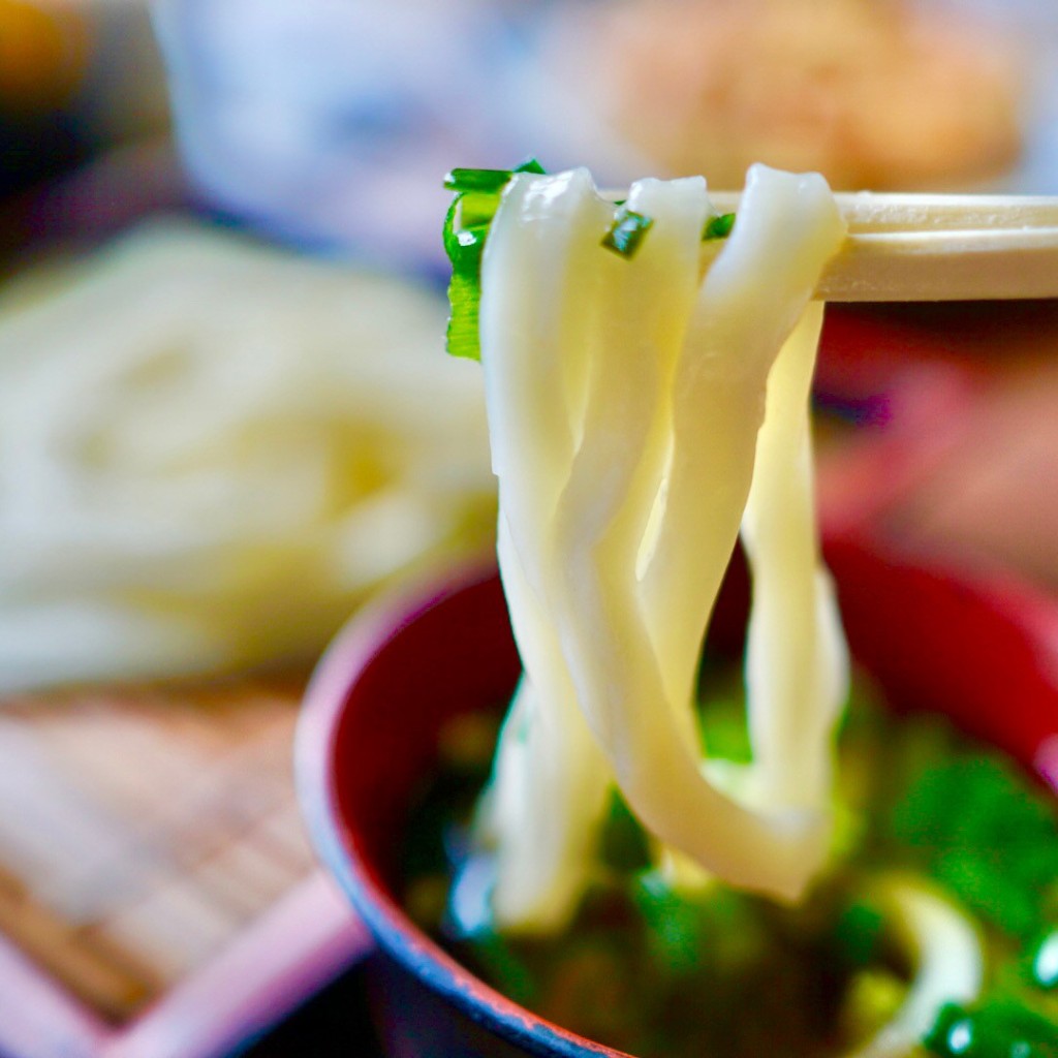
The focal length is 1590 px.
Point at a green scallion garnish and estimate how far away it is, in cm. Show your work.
Pixel: (471, 247)
Edges: (454, 354), (484, 170)
Apparent span = sqrt((484 - 454)**2 + (354 - 170)**2) = 186 px
True span ~ 1.6 cm
Depth = focal length * true span / apparent span = 1590 * 1.6 / 186 = 13.7 cm
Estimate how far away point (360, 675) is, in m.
0.178
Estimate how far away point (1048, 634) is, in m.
0.181
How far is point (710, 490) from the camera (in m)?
0.142
